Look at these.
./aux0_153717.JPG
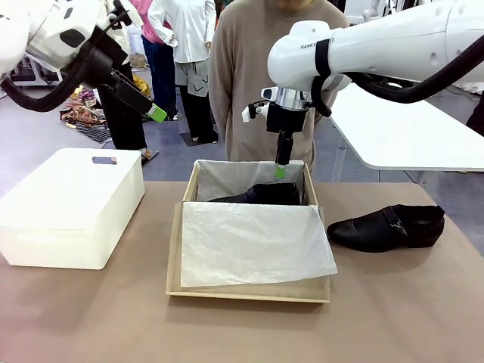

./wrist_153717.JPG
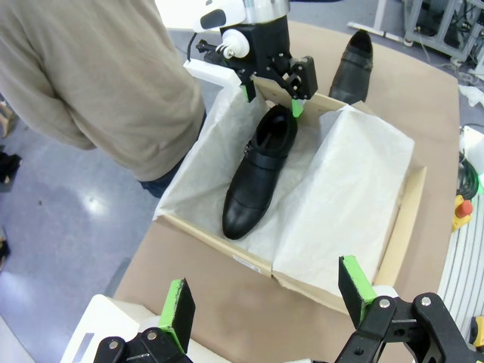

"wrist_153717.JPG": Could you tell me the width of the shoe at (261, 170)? Roughly 7.5 cm
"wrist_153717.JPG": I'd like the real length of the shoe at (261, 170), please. Roughly 26.8 cm
